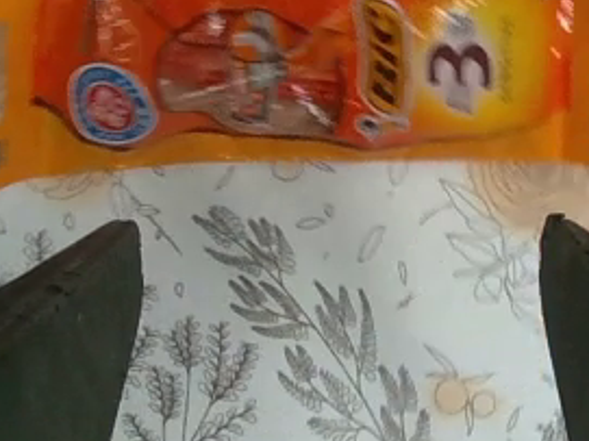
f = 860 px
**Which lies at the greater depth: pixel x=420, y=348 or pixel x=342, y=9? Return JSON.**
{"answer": "pixel x=420, y=348"}

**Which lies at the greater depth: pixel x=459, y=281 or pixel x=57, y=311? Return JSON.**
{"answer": "pixel x=459, y=281"}

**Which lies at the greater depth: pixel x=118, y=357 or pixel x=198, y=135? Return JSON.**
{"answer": "pixel x=198, y=135"}

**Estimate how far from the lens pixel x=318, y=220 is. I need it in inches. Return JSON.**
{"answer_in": 10.2}

